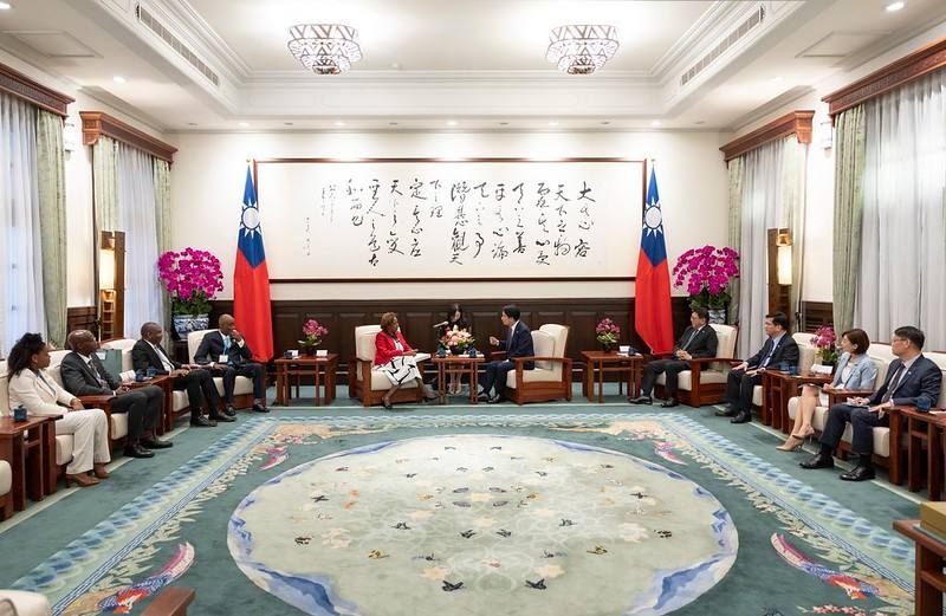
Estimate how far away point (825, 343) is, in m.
6.570
